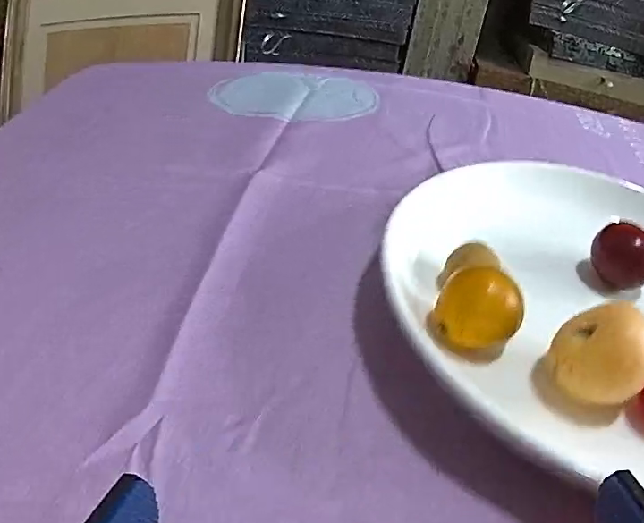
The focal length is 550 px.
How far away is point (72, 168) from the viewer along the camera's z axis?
1.248 ft

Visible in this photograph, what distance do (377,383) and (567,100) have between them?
1208 mm

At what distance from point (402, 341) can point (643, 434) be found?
0.118 metres

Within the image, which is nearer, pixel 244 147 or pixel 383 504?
pixel 383 504

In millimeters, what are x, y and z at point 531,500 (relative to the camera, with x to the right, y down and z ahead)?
(79, 90, 184)

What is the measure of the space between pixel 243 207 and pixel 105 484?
0.197m

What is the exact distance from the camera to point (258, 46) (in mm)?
1289

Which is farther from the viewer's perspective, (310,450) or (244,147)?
(244,147)

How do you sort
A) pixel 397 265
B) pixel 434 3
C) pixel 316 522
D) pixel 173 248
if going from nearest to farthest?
pixel 316 522
pixel 397 265
pixel 173 248
pixel 434 3

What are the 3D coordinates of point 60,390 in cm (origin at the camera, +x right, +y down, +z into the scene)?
(-11.5, 5.2, 21.6)

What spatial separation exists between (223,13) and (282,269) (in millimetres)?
1042

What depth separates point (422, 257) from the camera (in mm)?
270

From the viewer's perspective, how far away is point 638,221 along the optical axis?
0.324m

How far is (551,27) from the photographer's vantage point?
44.22 inches

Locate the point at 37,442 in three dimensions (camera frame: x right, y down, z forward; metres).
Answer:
(-0.117, 0.069, 0.193)

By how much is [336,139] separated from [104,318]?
24.9cm

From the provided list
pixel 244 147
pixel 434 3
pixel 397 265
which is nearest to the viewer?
pixel 397 265

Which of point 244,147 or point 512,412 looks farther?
point 244,147

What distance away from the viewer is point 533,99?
1.913 ft

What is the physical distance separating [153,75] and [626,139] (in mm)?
521

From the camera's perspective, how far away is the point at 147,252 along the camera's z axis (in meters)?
0.298

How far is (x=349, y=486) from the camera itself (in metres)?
0.188

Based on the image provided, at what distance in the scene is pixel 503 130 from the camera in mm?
489
